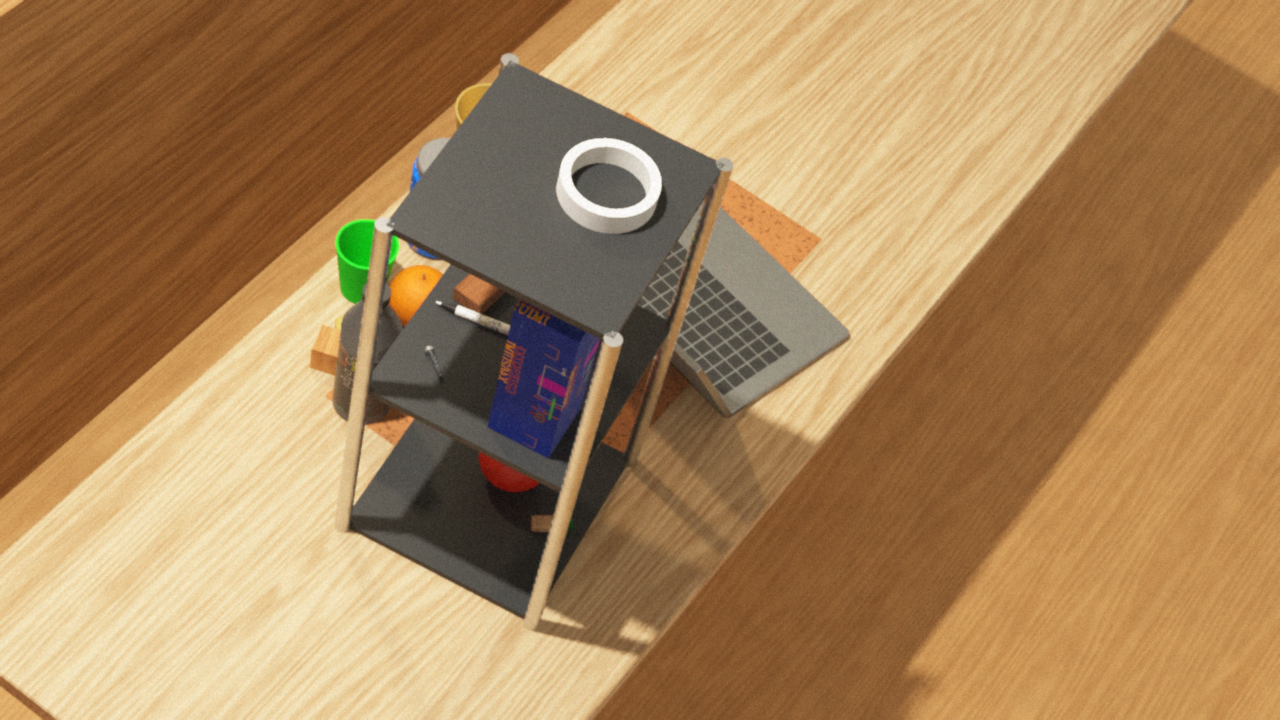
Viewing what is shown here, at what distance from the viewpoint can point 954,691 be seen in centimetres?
316.6

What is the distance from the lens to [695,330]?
8.736 feet

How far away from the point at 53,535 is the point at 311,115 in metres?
1.008

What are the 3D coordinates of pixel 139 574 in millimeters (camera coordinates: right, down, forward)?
(-525, 225, 2355)

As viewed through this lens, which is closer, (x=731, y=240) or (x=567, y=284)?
(x=567, y=284)

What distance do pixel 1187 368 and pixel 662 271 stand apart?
1.238 metres

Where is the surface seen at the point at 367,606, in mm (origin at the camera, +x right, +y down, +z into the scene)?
(-289, 262, 2381)

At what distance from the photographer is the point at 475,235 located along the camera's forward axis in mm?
2033

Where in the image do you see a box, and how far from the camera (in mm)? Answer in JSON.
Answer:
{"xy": [541, 378], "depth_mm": 2124}

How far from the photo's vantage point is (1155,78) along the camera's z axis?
398.0cm

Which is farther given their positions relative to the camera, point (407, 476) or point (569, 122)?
point (407, 476)

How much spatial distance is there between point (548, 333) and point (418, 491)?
0.459 m

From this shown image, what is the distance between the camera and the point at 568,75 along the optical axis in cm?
288.5

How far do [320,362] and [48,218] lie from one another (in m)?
0.446

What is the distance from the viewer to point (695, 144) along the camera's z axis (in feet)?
9.365

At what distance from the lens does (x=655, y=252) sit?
2.060m

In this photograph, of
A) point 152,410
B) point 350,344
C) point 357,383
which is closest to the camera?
point 357,383

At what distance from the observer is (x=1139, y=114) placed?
3.919 metres
